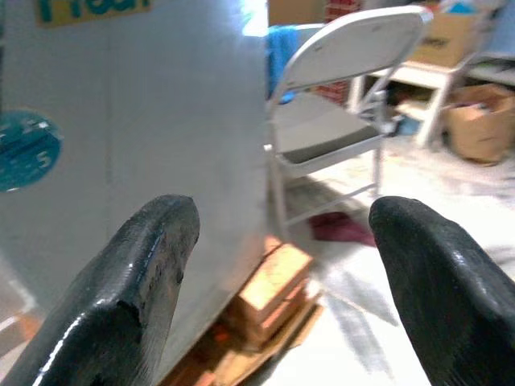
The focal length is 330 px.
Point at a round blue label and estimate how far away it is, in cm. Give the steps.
Location: (29, 138)
Opposite edges: (30, 111), (30, 183)
Span in pixels = 183 − 111 = 72 px
Actual span ≈ 6.3 cm
Distance = focal length × actual span ÷ span in pixels = 330 × 6.3 ÷ 72 = 28.9 cm
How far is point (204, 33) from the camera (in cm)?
41.4
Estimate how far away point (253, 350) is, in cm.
80.7
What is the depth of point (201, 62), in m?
0.42
